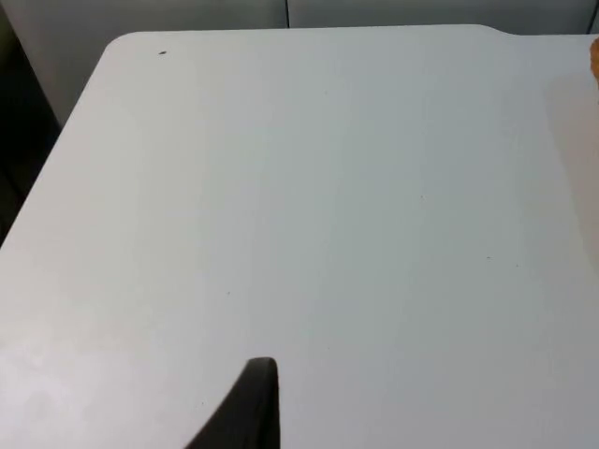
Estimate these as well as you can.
Report the depth value at the surface at (59,218).
=> About 535 mm.
Of the surface at (190,422) and the surface at (536,286), is the latter farther from the camera? Write 1 for yes and 0 for no.
=> 1
What's the camera's distance to the surface at (448,375)?
=> About 412 mm.
Now find how far the surface at (190,422) is from the surface at (59,218).
=> About 249 mm.
how far away is the surface at (200,399) from the camera in this shot
=> About 406 mm.
